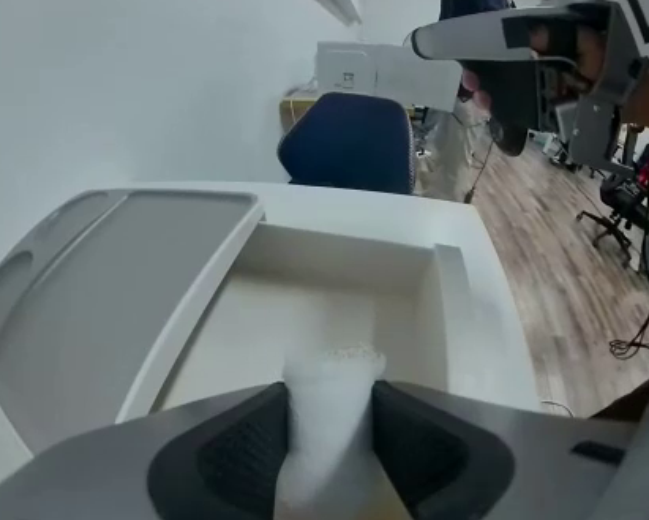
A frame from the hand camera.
Give the pixel coordinates of any box. If something is missing from the image, reply skip.
x=332, y=291
Estimate the camera's range to the surface at x=114, y=297.
Around 100 millimeters
Is there a grey lid in view?
Yes
